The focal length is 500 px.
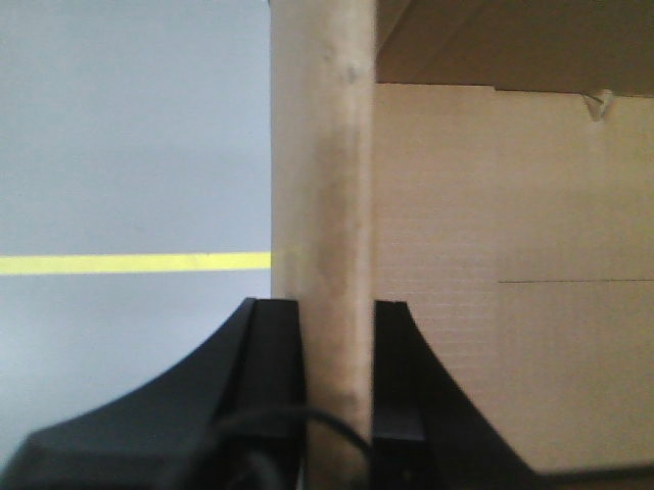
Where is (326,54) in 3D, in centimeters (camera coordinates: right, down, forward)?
(0.2, -2.7, 8.1)

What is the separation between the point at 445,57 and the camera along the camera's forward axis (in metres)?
0.298

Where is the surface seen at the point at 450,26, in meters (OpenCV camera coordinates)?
(0.070, -0.101, 0.260)

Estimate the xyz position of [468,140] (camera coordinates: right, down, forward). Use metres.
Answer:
(0.100, -0.053, 0.327)

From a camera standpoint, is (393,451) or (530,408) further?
(530,408)

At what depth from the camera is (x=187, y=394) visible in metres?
0.071

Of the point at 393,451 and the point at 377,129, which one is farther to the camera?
the point at 377,129

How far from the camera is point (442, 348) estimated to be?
12.81 inches

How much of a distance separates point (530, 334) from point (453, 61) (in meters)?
0.179

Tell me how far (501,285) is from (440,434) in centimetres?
28.6

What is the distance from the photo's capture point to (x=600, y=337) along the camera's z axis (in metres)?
0.326

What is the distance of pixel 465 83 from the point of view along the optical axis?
1.106ft

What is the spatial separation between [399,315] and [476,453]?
0.039 metres

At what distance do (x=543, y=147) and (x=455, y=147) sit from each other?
0.066m

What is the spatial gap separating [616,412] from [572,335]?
70 mm

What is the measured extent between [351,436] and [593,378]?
296 millimetres

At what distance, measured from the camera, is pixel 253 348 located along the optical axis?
9.0 cm

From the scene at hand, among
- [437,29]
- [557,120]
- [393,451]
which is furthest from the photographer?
[557,120]

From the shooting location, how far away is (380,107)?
1.086 feet

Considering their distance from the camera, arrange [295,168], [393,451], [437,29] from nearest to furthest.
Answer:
[393,451] → [295,168] → [437,29]

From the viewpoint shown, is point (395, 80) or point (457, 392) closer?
point (457, 392)

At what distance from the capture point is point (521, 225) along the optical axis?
12.93 inches

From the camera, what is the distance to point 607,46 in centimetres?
28.7
